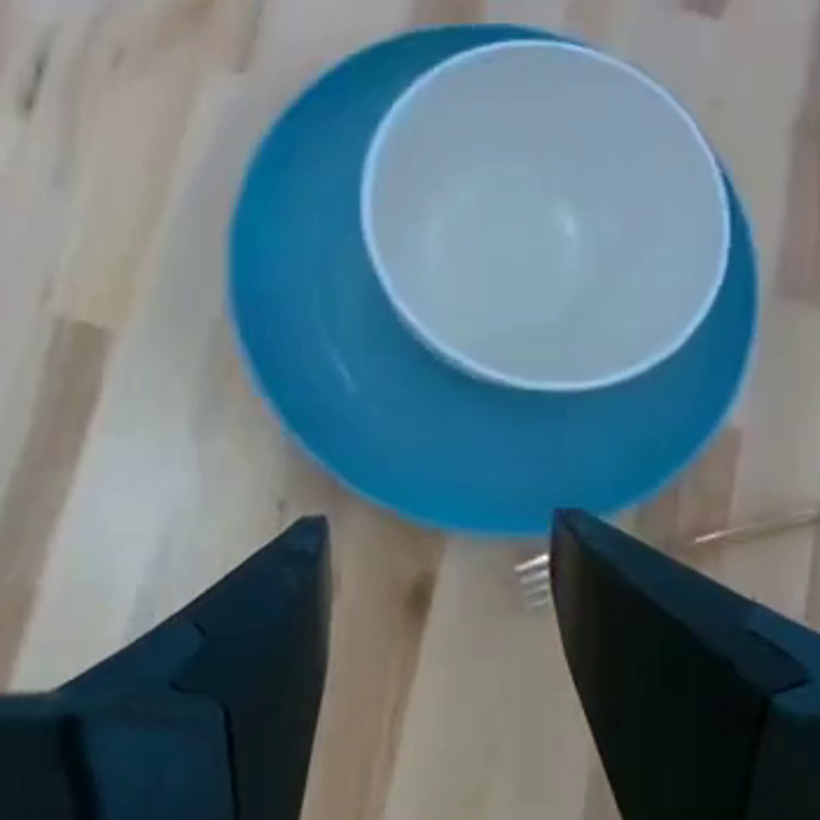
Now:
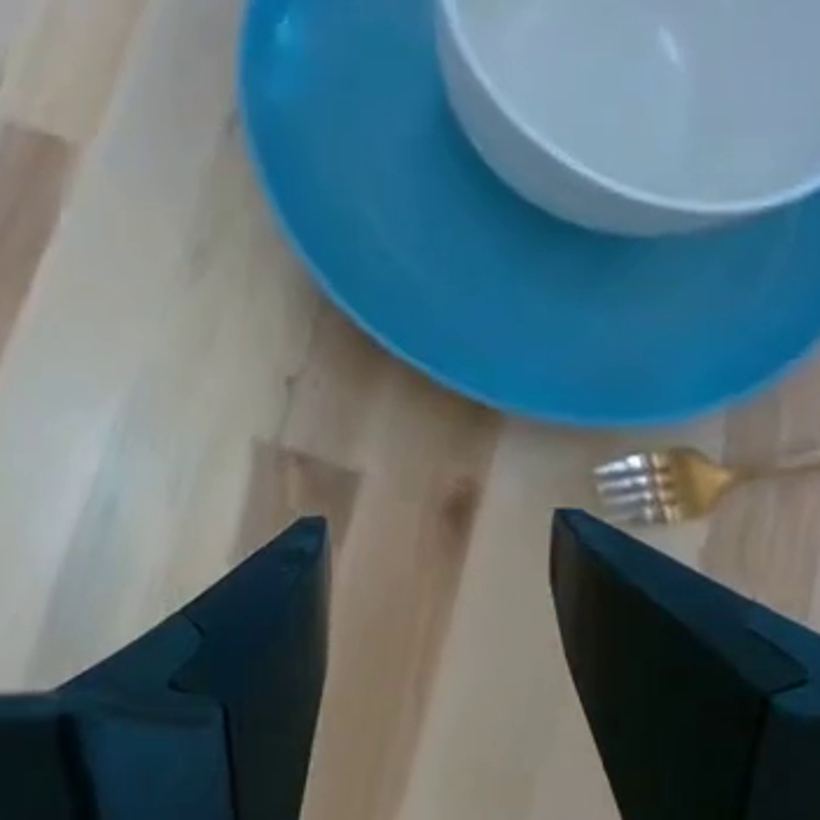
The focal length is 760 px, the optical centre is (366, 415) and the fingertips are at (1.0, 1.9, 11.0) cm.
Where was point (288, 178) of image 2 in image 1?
[267, 359]
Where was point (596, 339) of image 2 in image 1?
[520, 461]
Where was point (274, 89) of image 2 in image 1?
[255, 282]
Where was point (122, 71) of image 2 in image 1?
[142, 270]
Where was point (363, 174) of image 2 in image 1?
[327, 345]
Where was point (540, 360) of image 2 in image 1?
[474, 483]
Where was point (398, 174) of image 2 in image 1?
[355, 342]
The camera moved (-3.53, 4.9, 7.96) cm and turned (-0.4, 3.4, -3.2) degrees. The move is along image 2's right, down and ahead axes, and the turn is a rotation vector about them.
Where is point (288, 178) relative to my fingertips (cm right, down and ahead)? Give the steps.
Same point in image 1: (267, 359)
Lens distortion: small
Without the rotation = (267, 359) rotated by (0.4, -3.4, 3.2) degrees = (224, 346)
Shift in y = 346 - 178 = 168 px
Pixels from centre = 346 - 415 = -69 px
Depth = (focal length * move down - pixels from centre * move ahead) / shift = (760 * 4.9 - (-69) * 7.96) / 168 = (3724 - (-549.24)) / 168 = 4273.24 / 168 = 25.4 cm
Right of the camera = (x - centre x) * depth / focal length = (288 - 366) * 25.4 / 760 = -2.6 cm
Down from the camera = (y - centre y) * depth / focal length = (178 - 415) * 25.4 / 760 = -7.9 cm
From the fingertips = (right, down, depth) - fingertips = (-2.6, -7.9, 25.4) - (1.0, 1.9, 11.0) = (-3.6, -9.8, 14.4) cm
Is that point where the fingertips would close? no
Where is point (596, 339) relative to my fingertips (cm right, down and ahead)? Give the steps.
Same point in image 1: (520, 461)
Lens distortion: small
Without the rotation = (520, 461) rotated by (0.4, -3.4, 3.2) degrees = (471, 462)
Shift in x = 471 - 596 = -125 px
Pixels from centre = 471 - 366 = 105 px
Depth = (focal length * move right - pixels from centre * move ahead) / shift = (760 * (-3.53) - 105 * 7.96) / (-125) = (-2682.8 - 835.8) / (-125) = -3518.6 / (-125) = 28.1 cm
Right of the camera = (x - centre x) * depth / focal length = (596 - 366) * 28.1 / 760 = 8.5 cm
Down from the camera = (y - centre y) * depth / focal length = (339 - 415) * 28.1 / 760 = -2.8 cm
From the fingertips = (right, down, depth) - fingertips = (8.5, -2.8, 28.1) - (1.0, 1.9, 11.0) = (7.5, -4.7, 17.1) cm
Is that point where the fingertips would close? no
